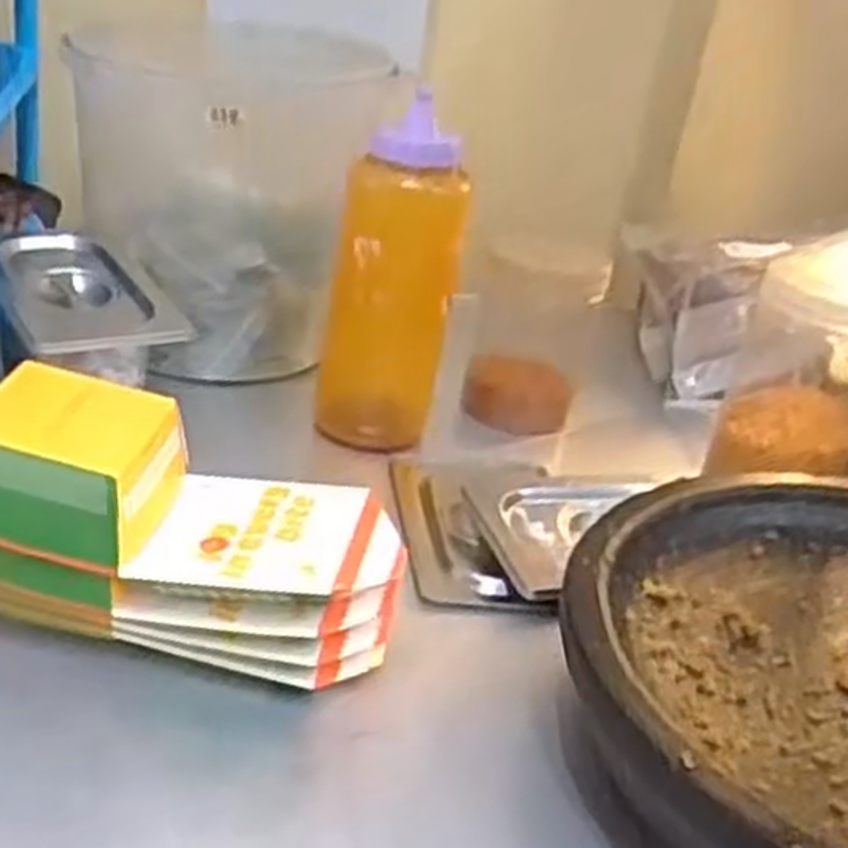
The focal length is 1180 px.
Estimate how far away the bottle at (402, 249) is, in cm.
80.1
